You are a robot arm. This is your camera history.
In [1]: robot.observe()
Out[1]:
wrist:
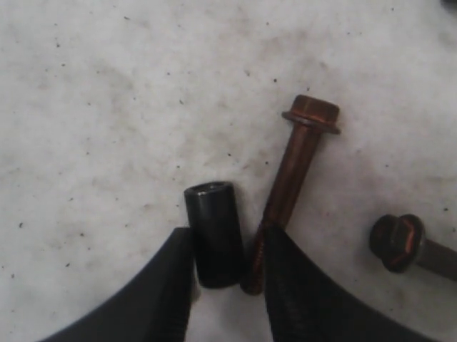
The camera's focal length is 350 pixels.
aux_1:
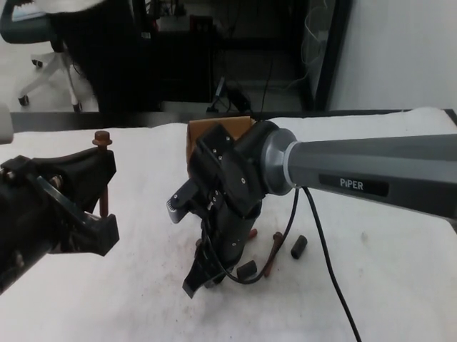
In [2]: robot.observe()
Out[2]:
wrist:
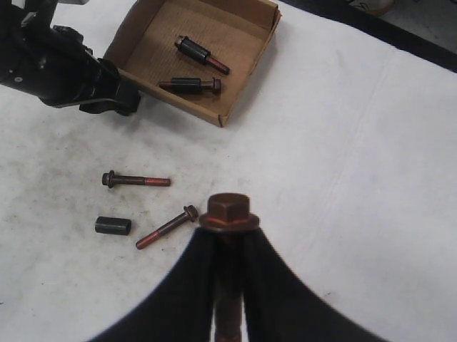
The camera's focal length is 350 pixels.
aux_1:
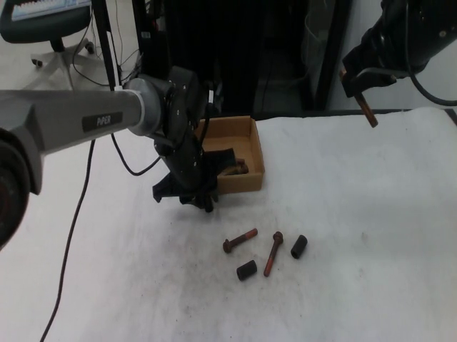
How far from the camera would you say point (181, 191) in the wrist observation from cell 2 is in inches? approx. 15.9 inches
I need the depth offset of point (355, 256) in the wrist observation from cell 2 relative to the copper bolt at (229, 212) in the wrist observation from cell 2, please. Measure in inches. approx. 10.7 inches
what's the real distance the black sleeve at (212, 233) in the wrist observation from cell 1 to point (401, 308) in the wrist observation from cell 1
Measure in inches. approx. 3.1 inches
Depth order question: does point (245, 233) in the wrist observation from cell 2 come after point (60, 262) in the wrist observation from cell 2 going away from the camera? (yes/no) no
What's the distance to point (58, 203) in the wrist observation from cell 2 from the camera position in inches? approx. 16.0 inches
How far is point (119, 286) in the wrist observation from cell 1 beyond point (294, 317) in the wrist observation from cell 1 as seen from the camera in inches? approx. 2.4 inches
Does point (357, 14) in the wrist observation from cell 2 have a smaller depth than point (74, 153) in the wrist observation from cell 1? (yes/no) no
